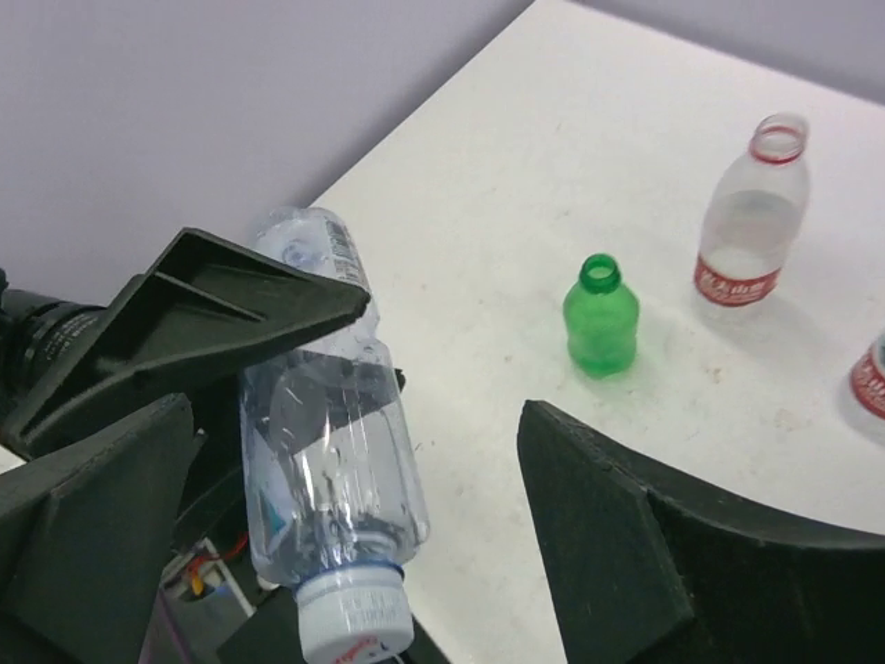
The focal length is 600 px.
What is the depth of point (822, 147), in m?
0.61
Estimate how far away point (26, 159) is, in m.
0.58
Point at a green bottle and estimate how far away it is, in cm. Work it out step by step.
Location: (600, 316)
Edge pixels: (563, 316), (639, 316)
Size in pixels = 639 - 563 = 76 px
True size ≈ 6.0 cm
Distance = focal length × true size / size in pixels = 600 × 6.0 / 76 = 47.4 cm
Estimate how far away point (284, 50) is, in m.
0.68
